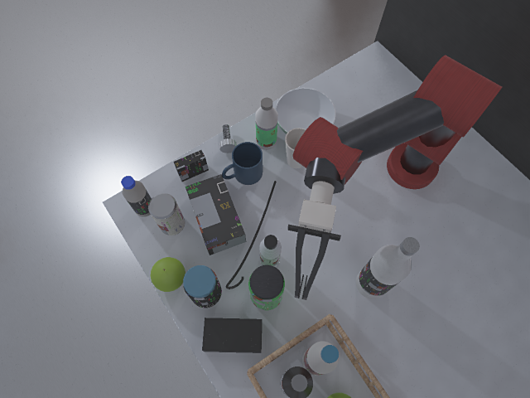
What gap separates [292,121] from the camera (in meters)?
1.205

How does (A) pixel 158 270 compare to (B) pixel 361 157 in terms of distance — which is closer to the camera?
(B) pixel 361 157

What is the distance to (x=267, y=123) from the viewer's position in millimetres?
1056

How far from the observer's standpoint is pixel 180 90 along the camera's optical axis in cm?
209.8

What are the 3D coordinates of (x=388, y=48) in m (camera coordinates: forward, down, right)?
(1.315, -0.476, 0.392)

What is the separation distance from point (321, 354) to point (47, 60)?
7.045ft

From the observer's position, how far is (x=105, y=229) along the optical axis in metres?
1.790

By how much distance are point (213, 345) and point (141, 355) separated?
80.2 centimetres

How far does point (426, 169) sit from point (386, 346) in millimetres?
457

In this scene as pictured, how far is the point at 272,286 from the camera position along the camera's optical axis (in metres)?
0.877

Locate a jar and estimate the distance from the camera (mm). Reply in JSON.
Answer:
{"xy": [202, 286], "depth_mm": 887}

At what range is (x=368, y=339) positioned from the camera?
3.153ft

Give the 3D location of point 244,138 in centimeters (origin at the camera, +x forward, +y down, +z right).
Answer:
(118.5, -17.1, -5.8)

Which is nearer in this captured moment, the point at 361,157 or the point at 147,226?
the point at 361,157

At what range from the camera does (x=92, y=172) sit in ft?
6.250

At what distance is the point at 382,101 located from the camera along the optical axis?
1240 millimetres

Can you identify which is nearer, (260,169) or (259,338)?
(259,338)

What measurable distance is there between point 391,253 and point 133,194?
1.943 feet
